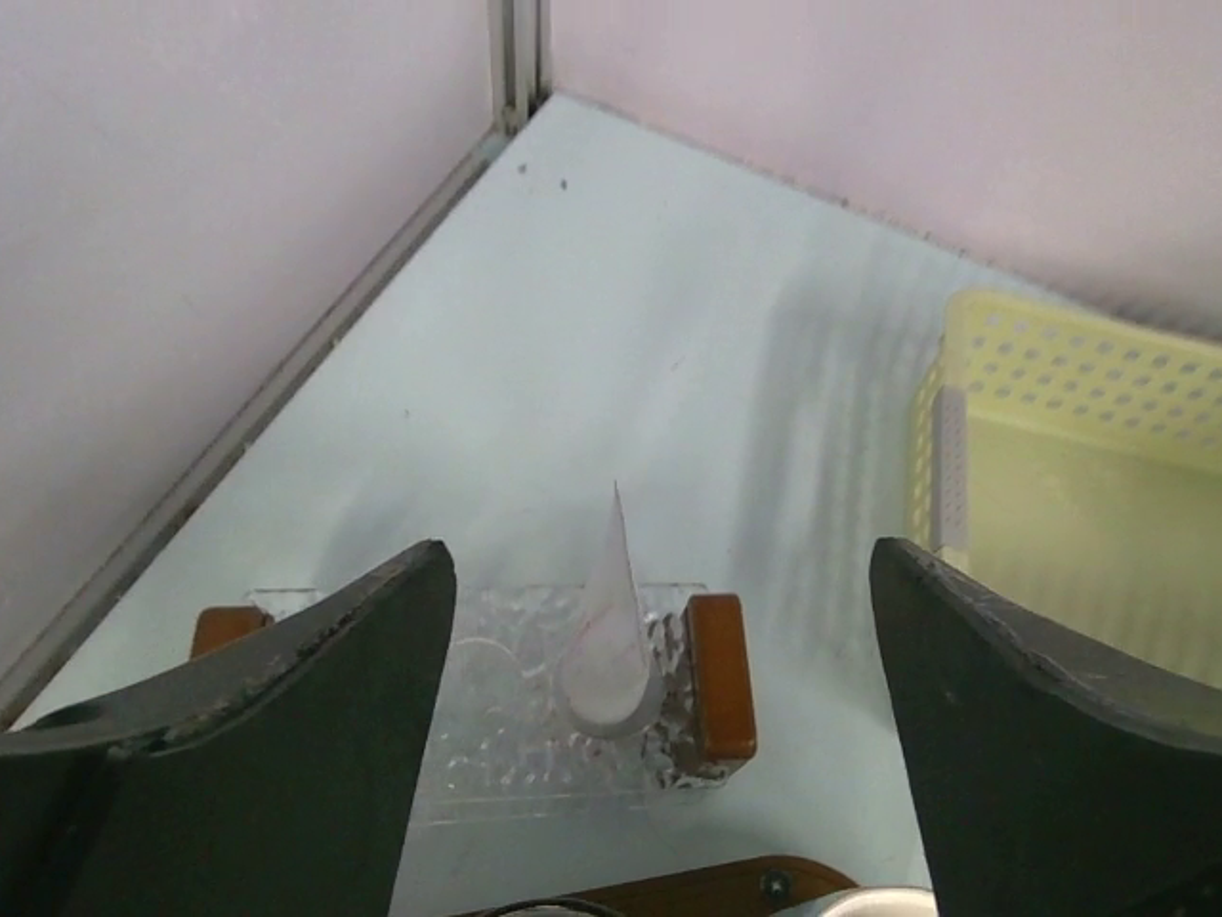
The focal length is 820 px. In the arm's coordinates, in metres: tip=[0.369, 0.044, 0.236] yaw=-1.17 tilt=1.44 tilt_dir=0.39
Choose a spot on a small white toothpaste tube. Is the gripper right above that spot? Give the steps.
Small white toothpaste tube: at (617, 640)
Going straight down, the gripper lands at: (604, 766)
Offset right in the picture: about -0.001 m
Offset up in the picture: about 0.015 m
Picture right, in the arm's axes = (cos(yaw), sin(yaw)) = (cos(-1.17), sin(-1.17)) = (0.390, -0.921)
Picture up, in the arm's axes = (-sin(yaw), cos(yaw)) = (0.921, 0.390)
Move = offset right * picture right + offset up * picture up = -0.001 * (0.390, -0.921) + 0.015 * (0.921, 0.390) = (0.013, 0.007) m
New position = tip + move = (0.369, 0.044) + (0.013, 0.007) = (0.382, 0.051) m
Distance to move = sqrt(0.013^2 + 0.007^2) = 0.015 m
Lined up (within 0.02 m)? 0.015 < 0.02, so yes
